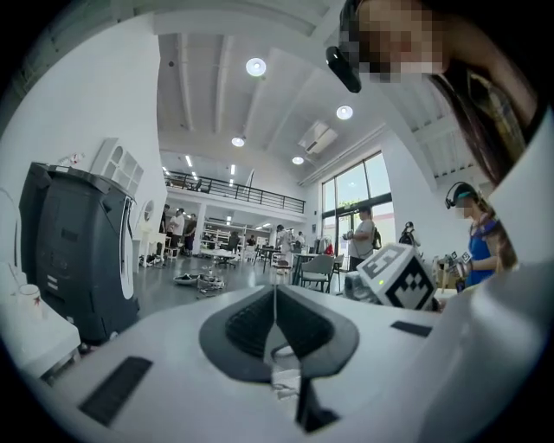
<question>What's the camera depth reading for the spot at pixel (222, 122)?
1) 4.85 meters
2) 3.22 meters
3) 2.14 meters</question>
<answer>1</answer>
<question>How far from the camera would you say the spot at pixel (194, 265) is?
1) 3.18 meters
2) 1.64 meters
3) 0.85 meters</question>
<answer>1</answer>
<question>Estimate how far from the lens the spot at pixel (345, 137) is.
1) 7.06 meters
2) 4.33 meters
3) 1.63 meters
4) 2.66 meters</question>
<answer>2</answer>
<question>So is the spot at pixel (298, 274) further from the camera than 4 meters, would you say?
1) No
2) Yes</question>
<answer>1</answer>
